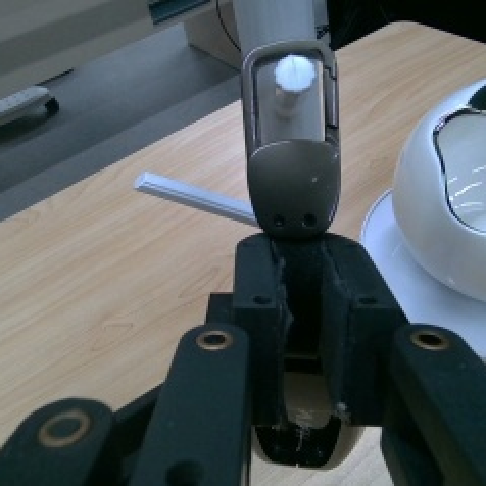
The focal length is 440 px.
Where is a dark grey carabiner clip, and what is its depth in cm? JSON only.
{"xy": [295, 164], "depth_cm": 11.0}
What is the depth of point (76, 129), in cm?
163.3
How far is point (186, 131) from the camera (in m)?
0.47
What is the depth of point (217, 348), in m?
0.07
